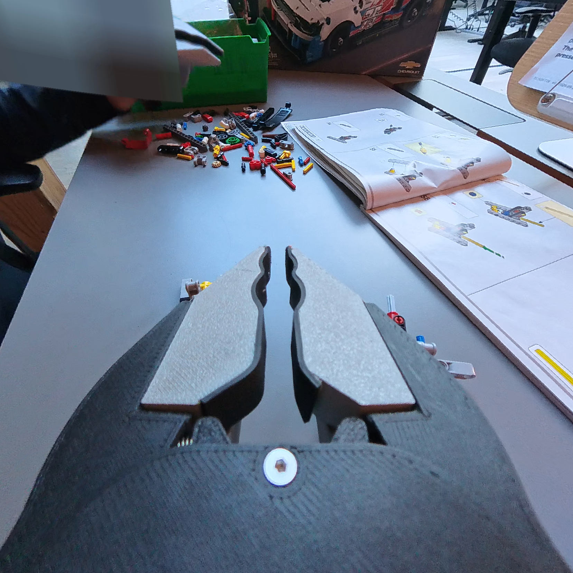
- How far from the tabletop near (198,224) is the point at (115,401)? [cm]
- About 25.2cm
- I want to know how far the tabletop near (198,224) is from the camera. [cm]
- About 29.2cm
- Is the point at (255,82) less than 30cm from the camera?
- No
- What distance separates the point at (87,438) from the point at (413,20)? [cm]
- About 80.7cm
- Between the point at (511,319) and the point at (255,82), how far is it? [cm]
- About 54.1cm
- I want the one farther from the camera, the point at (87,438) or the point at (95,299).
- The point at (95,299)
